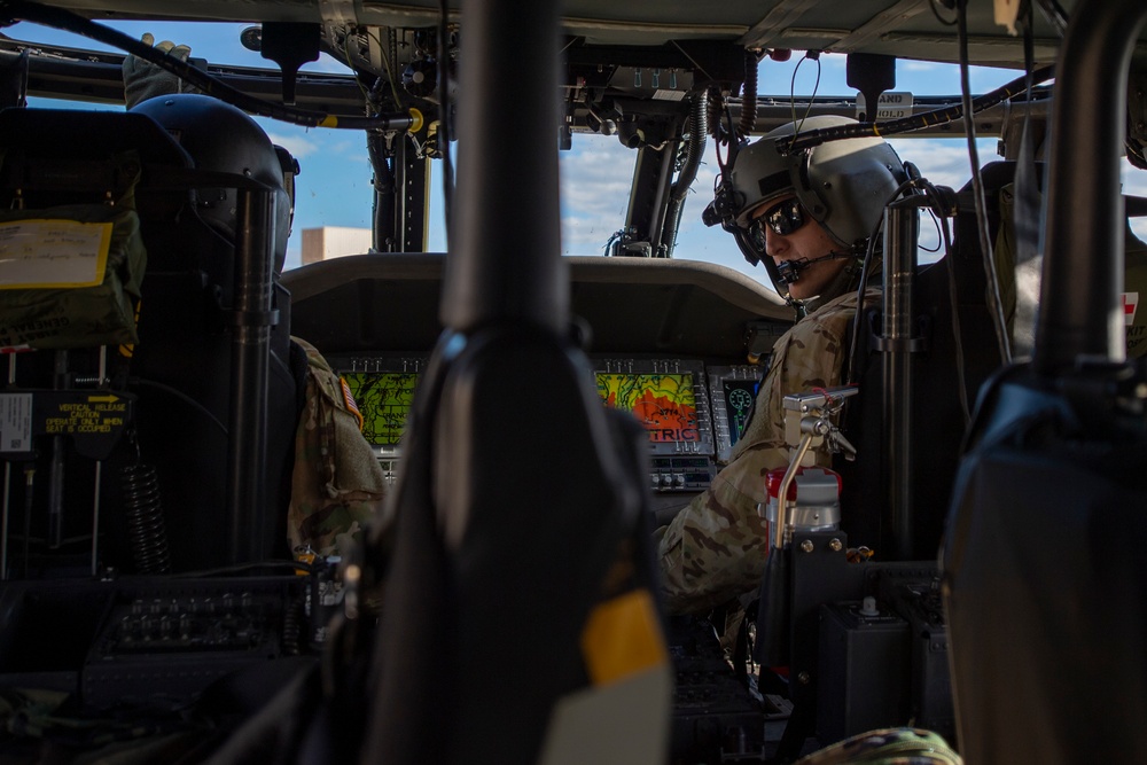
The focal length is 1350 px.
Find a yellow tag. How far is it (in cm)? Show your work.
Pixel: (623, 638)
Endpoints: (592, 682), (650, 596)
Span in the image = √((650 − 592)² + (682 − 596)²) = 104 px
Real span ≈ 7.6 cm
Distance = focal length × real span / span in the image = 1350 × 7.6 / 104 = 98.7 cm
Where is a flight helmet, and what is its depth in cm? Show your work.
Pixel: (227, 155)
Endpoints: (172, 95), (289, 235)
Span in the image = √((289 − 172)² + (235 − 95)²) = 182 px
Real span ≈ 31.5 cm
Distance = focal length × real span / span in the image = 1350 × 31.5 / 182 = 233.7 cm
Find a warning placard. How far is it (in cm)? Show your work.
Pixel: (86, 416)
Endpoints: (44, 422), (126, 411)
Span in the image = √((126 − 44)² + (422 − 411)²) = 83 px
Real span ≈ 11.7 cm
Distance = focal length × real span / span in the image = 1350 × 11.7 / 83 = 190.3 cm
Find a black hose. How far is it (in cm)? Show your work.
Pixel: (914, 118)
Endpoints: (779, 150), (1052, 75)
Span in the image = √((1052 − 779)² + (150 − 75)²) = 283 px
Real span ≈ 50.9 cm
Distance = focal length × real span / span in the image = 1350 × 50.9 / 283 = 242.8 cm
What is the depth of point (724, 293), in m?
2.953
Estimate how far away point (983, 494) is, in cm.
104.6
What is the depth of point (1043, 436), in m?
1.037
